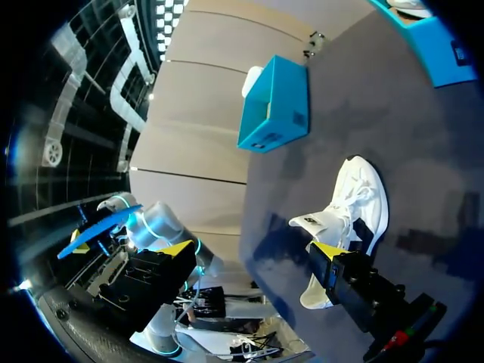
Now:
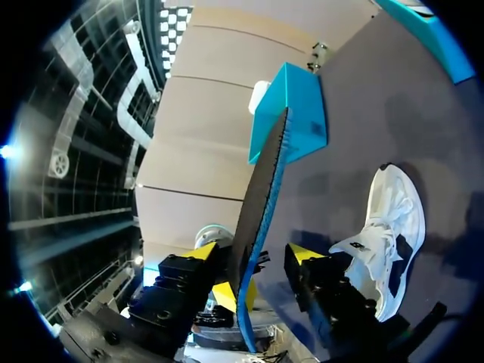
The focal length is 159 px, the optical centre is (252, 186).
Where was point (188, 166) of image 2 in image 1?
[181, 149]
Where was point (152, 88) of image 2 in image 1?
[146, 70]
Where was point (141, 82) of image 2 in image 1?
[135, 65]
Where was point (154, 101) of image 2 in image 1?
[148, 84]
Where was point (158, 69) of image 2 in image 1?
[153, 51]
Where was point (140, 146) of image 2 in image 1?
[133, 129]
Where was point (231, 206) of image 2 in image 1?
[223, 188]
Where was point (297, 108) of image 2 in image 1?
[281, 98]
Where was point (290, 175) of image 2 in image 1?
[275, 159]
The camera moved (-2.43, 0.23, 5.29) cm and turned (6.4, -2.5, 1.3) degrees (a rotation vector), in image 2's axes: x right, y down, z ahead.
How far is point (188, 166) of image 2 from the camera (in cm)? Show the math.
Same point in image 1: (181, 149)
Lens distortion: too large to triangulate
Estimated depth: about 161.3 cm
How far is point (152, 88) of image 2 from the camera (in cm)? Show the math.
Same point in image 1: (146, 70)
Lens distortion: too large to triangulate
Estimated depth: about 431.0 cm
